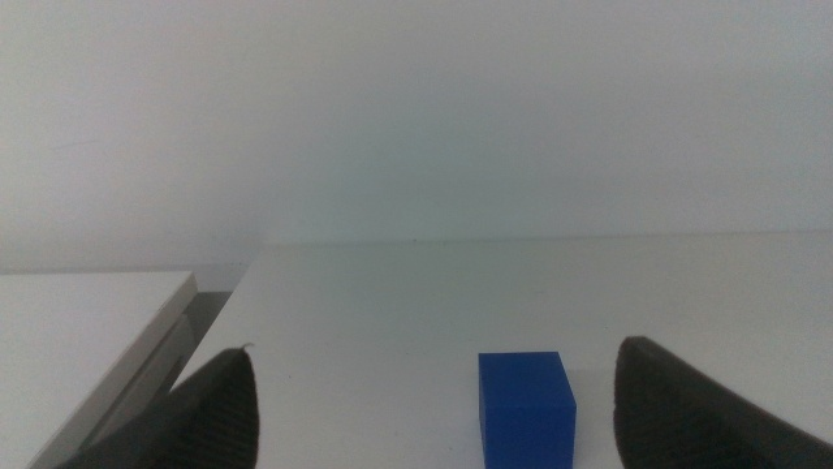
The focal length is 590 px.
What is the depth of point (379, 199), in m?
0.630
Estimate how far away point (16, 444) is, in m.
0.385
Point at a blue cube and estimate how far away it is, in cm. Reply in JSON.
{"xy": [526, 407], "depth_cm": 31.6}
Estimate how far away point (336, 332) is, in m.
0.492
